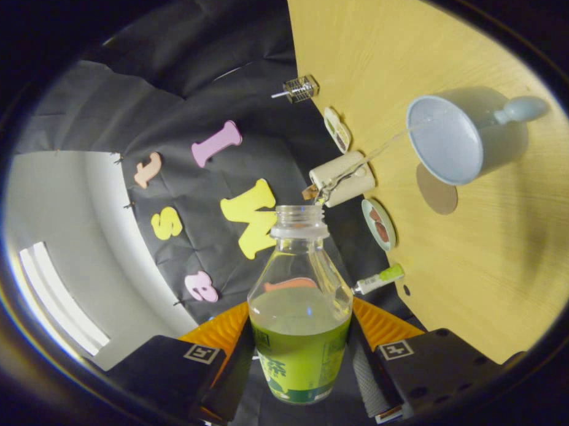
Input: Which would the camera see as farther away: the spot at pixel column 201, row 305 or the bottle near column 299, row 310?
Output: The spot at pixel column 201, row 305.
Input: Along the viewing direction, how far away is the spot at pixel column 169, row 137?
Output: ~37.0 inches.
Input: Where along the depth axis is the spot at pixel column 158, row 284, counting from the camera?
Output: ~49.3 inches.
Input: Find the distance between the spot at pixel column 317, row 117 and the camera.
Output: ~30.4 inches.
